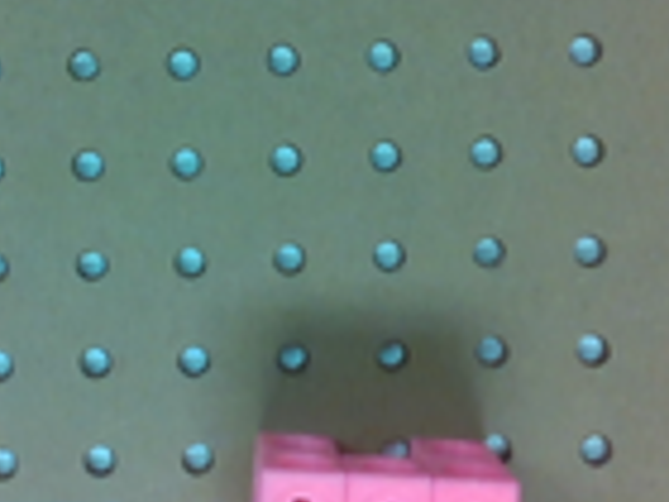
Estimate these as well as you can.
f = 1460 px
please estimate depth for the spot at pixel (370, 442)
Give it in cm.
38 cm
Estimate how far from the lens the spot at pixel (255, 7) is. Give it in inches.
14 in
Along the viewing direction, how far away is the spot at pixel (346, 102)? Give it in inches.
15 in
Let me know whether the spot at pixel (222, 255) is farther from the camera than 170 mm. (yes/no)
yes
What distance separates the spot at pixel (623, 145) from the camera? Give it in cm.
38 cm
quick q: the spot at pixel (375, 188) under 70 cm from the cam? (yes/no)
yes
